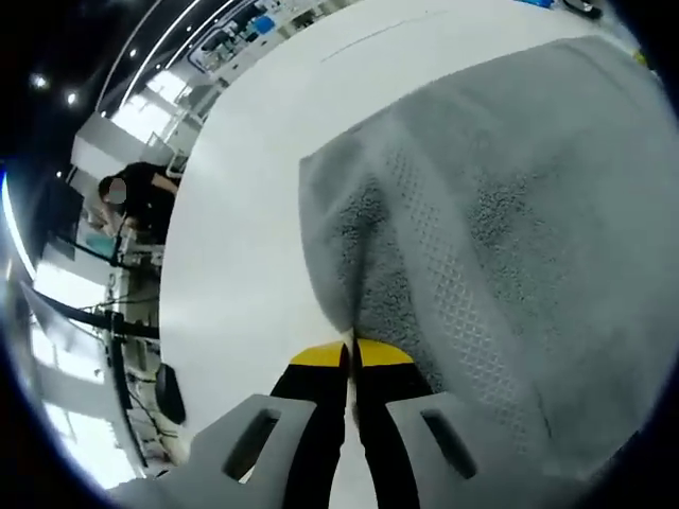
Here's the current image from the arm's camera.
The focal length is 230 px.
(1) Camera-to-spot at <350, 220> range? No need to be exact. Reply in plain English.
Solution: The distance from the camera to the spot at <350, 220> comes out to 0.14 m.
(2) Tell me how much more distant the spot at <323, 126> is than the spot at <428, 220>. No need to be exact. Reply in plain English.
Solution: The depth of the spot at <323, 126> minus the depth of the spot at <428, 220> comes out to 0.10 m.
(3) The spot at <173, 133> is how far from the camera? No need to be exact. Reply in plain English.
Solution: The spot at <173, 133> lies at roughly 1.93 m from the camera.
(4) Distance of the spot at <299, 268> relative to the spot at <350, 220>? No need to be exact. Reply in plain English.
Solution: In the real scene, the spot at <350, 220> and the spot at <299, 268> are separated by 0.06 m, point to point.
